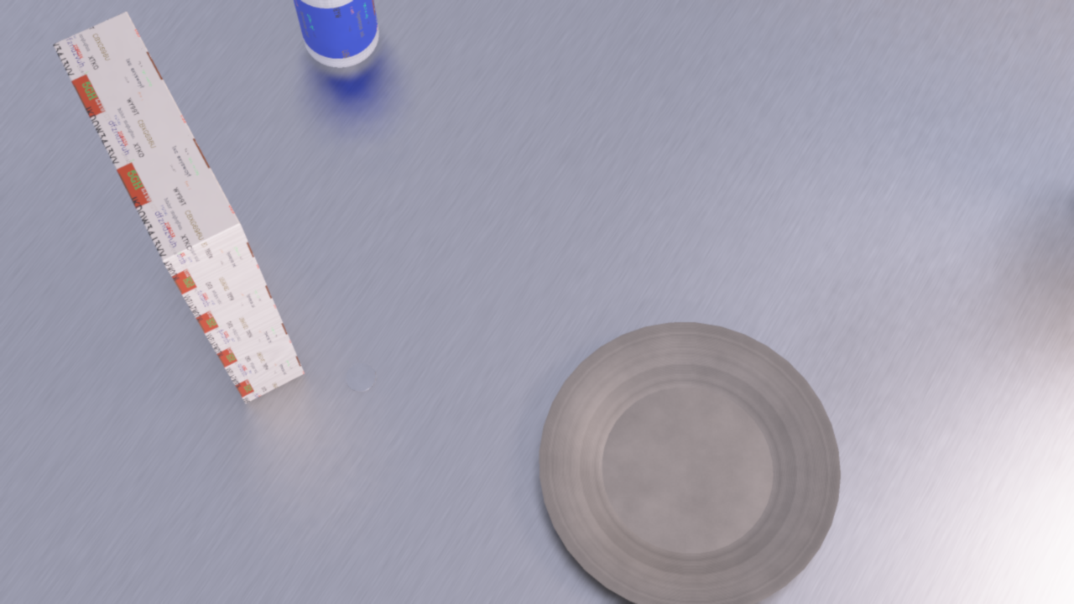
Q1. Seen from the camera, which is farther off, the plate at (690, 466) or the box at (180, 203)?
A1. plate

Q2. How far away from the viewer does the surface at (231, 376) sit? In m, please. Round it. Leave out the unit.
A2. 1.12

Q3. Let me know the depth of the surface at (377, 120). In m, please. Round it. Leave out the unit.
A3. 1.29

